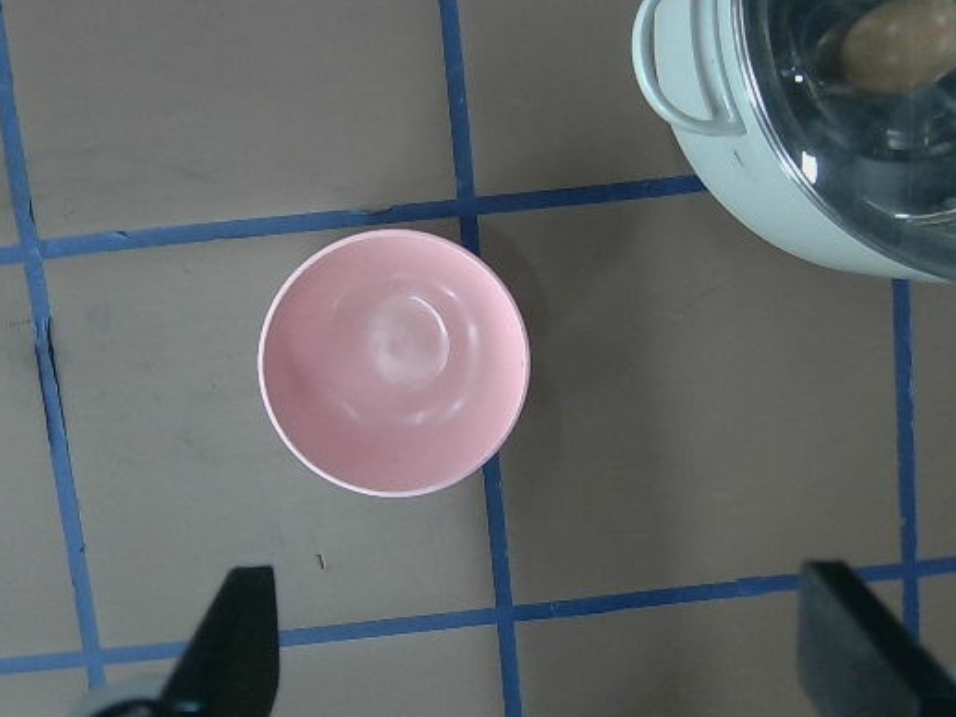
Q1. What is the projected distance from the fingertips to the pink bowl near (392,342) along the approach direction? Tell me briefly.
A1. About 30.7 centimetres.

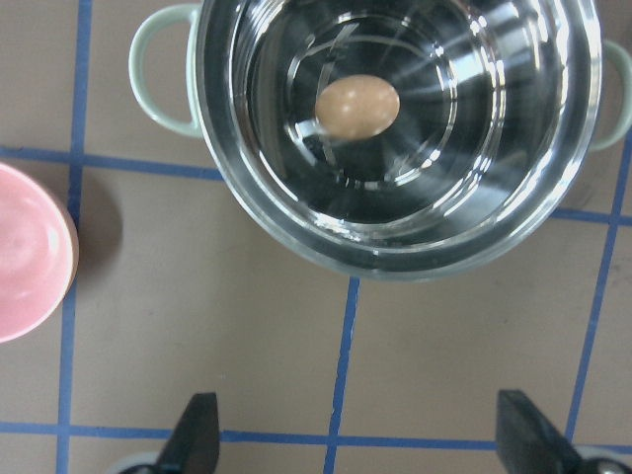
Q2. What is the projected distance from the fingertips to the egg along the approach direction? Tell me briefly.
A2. About 15.8 centimetres.

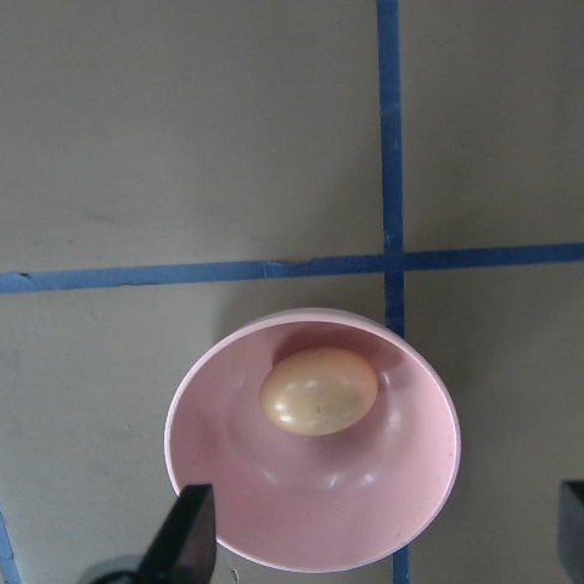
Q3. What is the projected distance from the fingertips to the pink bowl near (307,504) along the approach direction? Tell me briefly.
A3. About 13.1 centimetres.

